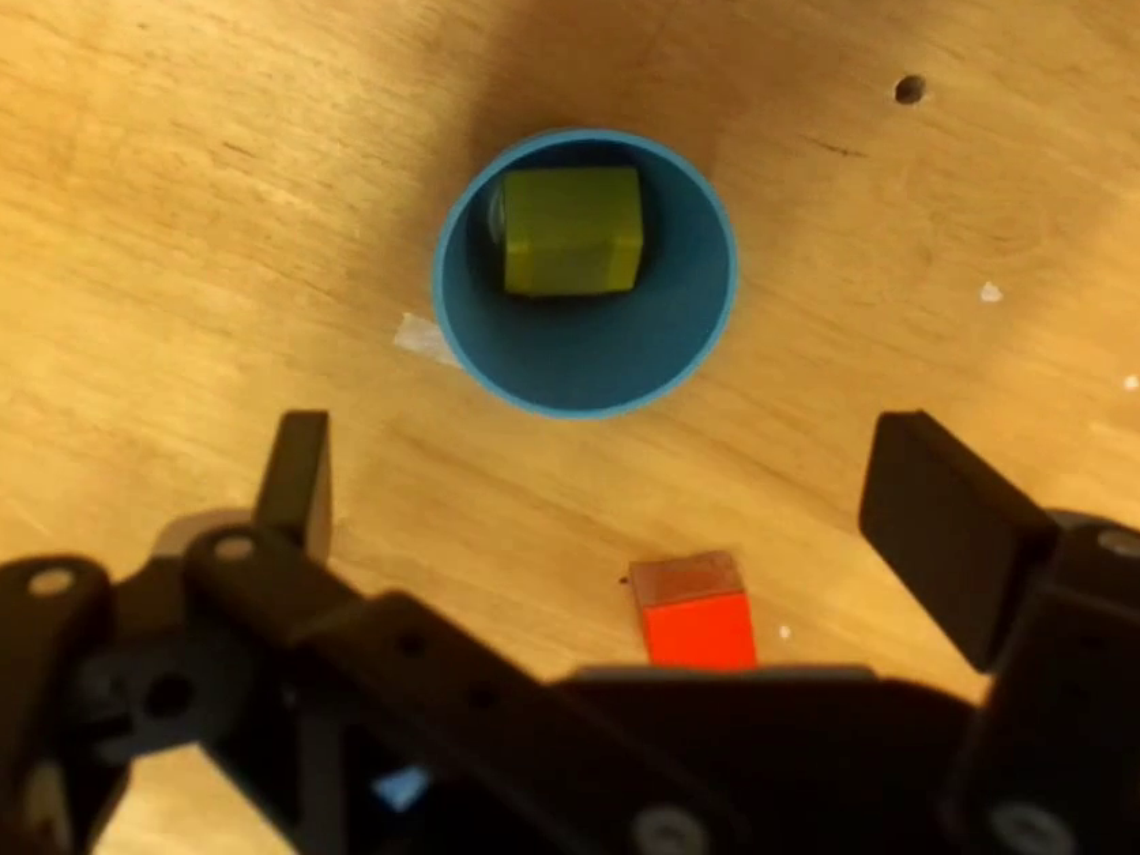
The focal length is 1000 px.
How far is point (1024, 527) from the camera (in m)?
0.126
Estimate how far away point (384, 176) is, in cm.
34.5
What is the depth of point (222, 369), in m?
0.376
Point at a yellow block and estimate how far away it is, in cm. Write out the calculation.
Location: (574, 230)
Endpoints: (494, 234), (644, 229)
Apparent span = √((644 - 494)² + (234 - 229)²) = 150 px
Physical span ≈ 4.7 cm
Depth = focal length × physical span / apparent span = 1000 × 4.7 / 150 = 31.3 cm
